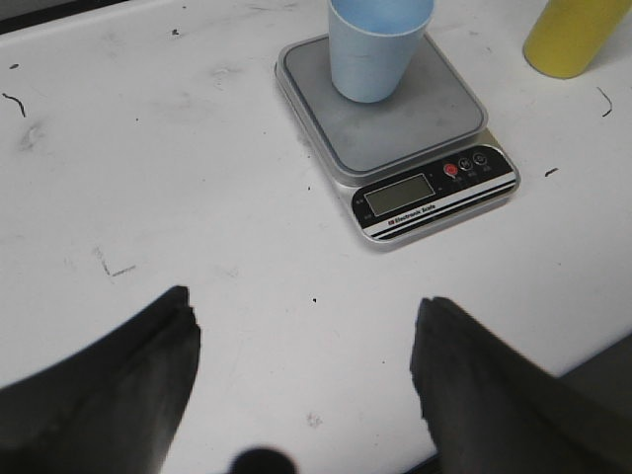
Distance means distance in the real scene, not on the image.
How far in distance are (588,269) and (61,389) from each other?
403 millimetres

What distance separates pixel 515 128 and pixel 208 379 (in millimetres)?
341

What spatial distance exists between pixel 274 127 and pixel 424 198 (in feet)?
0.482

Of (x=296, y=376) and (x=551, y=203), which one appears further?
(x=551, y=203)

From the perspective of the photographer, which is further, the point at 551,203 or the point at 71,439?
the point at 551,203

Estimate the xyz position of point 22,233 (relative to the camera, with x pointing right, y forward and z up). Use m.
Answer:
(-0.223, 0.369, -0.014)

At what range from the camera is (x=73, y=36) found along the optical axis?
1.528ft

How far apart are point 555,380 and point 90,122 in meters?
0.427

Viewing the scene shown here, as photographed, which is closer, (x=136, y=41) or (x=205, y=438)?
(x=205, y=438)

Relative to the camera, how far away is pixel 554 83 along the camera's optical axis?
478mm

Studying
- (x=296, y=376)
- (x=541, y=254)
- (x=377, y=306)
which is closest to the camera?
(x=296, y=376)

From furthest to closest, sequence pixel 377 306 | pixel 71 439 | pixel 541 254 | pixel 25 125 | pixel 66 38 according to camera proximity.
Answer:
pixel 66 38 > pixel 25 125 > pixel 541 254 > pixel 377 306 > pixel 71 439

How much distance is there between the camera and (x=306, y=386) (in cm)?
33.1

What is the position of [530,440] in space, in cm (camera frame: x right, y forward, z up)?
(3.2, 7.3, -3.4)

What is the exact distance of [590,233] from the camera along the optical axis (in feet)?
1.315

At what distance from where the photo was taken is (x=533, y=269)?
383 millimetres

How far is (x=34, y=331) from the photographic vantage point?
33.6 centimetres

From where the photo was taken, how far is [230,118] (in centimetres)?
43.3

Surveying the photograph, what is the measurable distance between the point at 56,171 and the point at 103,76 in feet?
0.343

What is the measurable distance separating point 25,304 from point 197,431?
0.152 m

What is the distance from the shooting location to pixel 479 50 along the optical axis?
1.617 ft

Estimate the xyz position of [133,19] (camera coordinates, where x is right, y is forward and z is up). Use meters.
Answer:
(-0.180, 0.481, 0.193)

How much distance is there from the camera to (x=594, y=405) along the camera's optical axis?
0.073 metres
